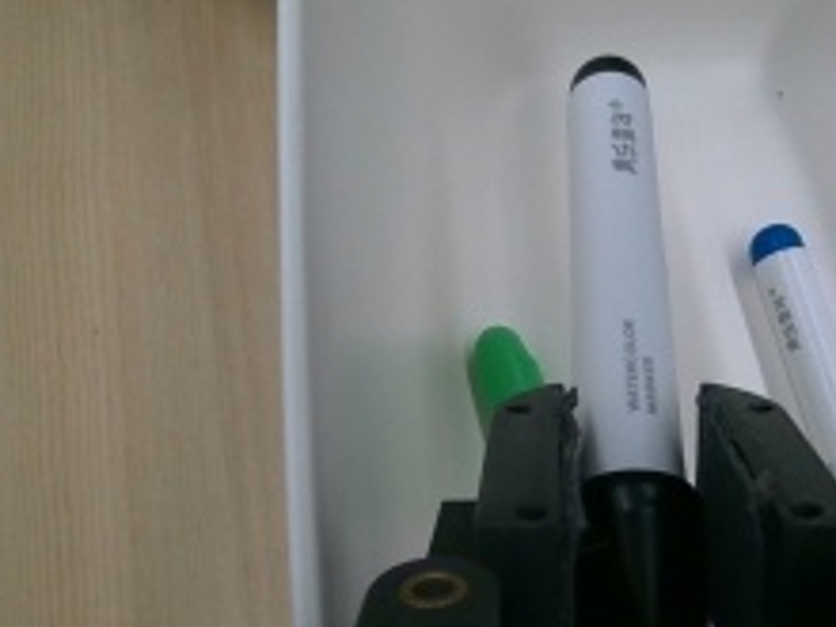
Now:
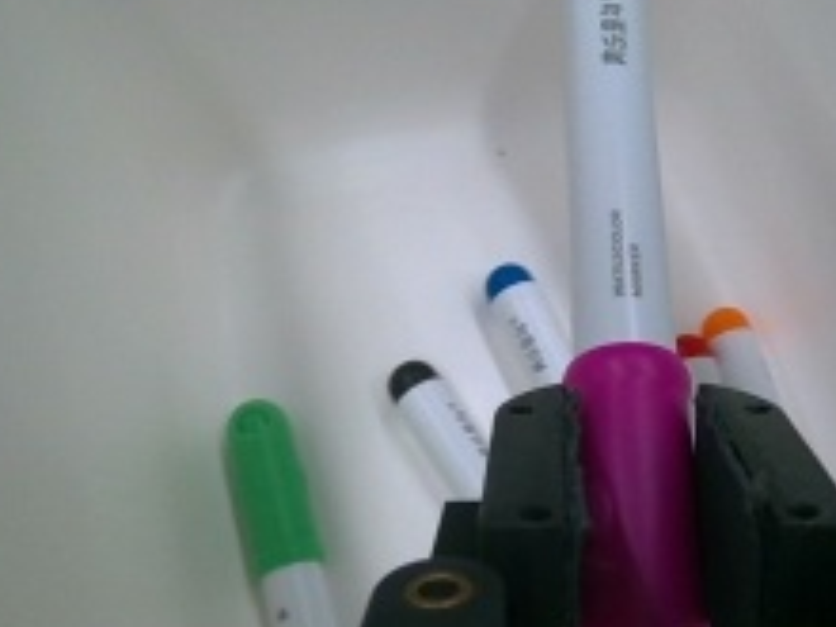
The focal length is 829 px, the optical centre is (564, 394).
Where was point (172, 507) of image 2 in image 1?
[433, 424]
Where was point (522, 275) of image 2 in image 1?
[793, 240]
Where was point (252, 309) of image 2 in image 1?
[514, 229]
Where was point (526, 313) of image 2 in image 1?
[793, 283]
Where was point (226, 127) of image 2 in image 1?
[513, 32]
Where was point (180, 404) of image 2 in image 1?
[444, 320]
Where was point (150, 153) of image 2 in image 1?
[447, 56]
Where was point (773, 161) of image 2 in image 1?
out of view
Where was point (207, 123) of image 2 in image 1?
[497, 27]
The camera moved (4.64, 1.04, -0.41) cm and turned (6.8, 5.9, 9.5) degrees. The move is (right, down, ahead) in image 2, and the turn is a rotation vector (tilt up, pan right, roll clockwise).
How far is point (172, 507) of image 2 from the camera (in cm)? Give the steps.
Match in image 1: (433, 424)
Lens distortion: small
With the camera's turn undone = (433, 424) rotated by (-6.8, -5.9, -9.5) degrees = (357, 554)
Parallax in x = 357 - 172 = 185 px
Pixels from centre = 357 - 564 = -207 px
Depth = (focal length * move right - pixels from centre * move ahead) / parallax = (829 * 4.64 - (-207) * (-0.41)) / 185 = (3846.56 - 84.87) / 185 = 3761.69 / 185 = 20.3 cm
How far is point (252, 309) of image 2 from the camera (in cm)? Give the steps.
Match in image 1: (514, 229)
Lens distortion: small
With the camera's turn undone = (514, 229) rotated by (-6.8, -5.9, -9.5) degrees = (411, 345)
Parallax in x = 411 - 252 = 159 px
Pixels from centre = 411 - 564 = -153 px
Depth = (focal length * move right - pixels from centre * move ahead) / parallax = (829 * 4.64 - (-153) * (-0.41)) / 159 = (3846.56 - 62.73) / 159 = 3783.83 / 159 = 23.8 cm
